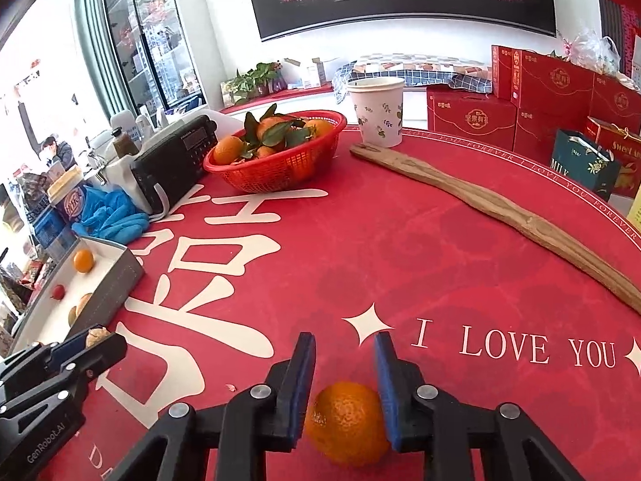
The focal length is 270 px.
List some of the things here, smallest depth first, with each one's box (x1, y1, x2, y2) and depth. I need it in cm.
1. red plastic basket: [203, 110, 347, 193], 24.4 cm
2. paper cup: [347, 77, 404, 148], 26.7 cm
3. black radio: [131, 115, 217, 214], 28.8 cm
4. red gift box: [492, 45, 513, 101], 84.4 cm
5. red gift box: [513, 109, 585, 166], 92.0 cm
6. red gift box: [427, 86, 517, 151], 98.4 cm

